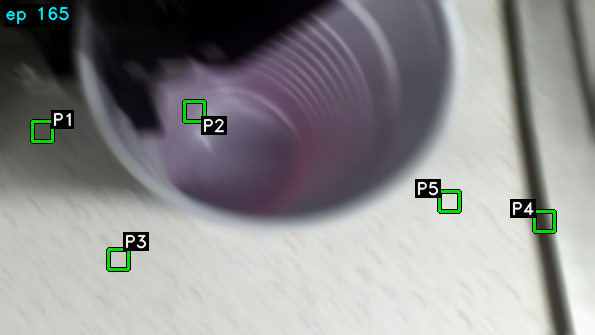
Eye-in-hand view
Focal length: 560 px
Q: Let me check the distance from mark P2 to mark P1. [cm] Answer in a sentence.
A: The distance separating mark P2 and mark P1 is roughly 6.9 cm.
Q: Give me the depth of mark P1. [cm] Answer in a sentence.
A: Mark P1 is at a depth of 23.6 cm.
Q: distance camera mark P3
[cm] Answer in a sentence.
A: Relative to the camera, mark P3 sits at a depth of 22.9 cm.
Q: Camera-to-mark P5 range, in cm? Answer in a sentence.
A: In camera coordinates, mark P5 has a depth of 25.5 cm.
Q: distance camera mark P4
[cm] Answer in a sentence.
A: The camera depth at mark P4 is 25.8 cm.
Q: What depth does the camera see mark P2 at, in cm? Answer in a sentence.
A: The distance between the lens and mark P2 is 23.6 cm.
